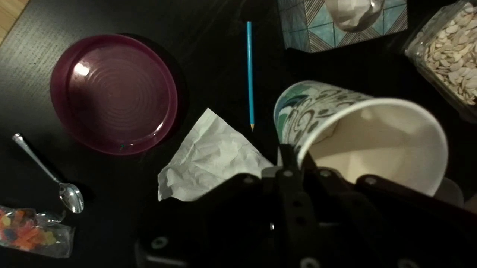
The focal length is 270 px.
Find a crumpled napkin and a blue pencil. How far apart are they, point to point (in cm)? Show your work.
Crumpled napkin: pixel (212, 160), depth ≈ 46.8 cm
Blue pencil: pixel (249, 74), depth ≈ 43.2 cm
Offset across the image ≈ 15.3 cm
Depth offset = 46.8 − 43.2 = 3.6 cm
Distance = √(offset across the image² + depth offset²) = √(15.3² + 3.6²) = 15.7 cm
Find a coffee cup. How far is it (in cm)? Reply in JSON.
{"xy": [320, 106], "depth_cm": 16.7}
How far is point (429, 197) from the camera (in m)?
0.109
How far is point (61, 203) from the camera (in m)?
0.489
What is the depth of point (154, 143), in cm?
44.1
